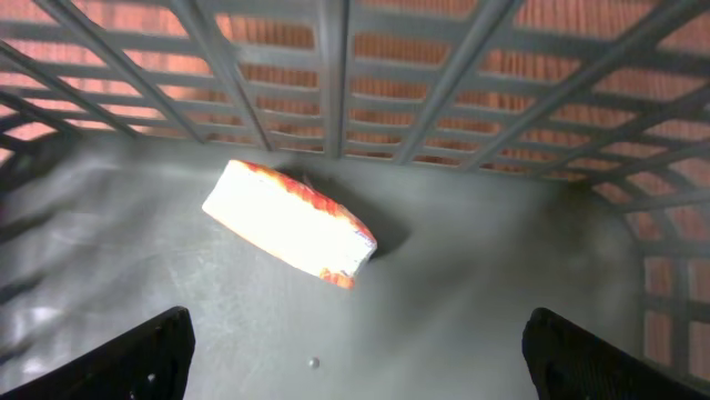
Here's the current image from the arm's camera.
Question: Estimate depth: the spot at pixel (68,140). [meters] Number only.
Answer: 0.189

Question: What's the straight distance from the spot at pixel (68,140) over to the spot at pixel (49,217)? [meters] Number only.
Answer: 0.044

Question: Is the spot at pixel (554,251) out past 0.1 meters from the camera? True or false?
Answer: True

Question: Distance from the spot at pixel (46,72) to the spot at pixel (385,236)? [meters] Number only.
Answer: 0.163

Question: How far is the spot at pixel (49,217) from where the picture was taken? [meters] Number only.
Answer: 0.194

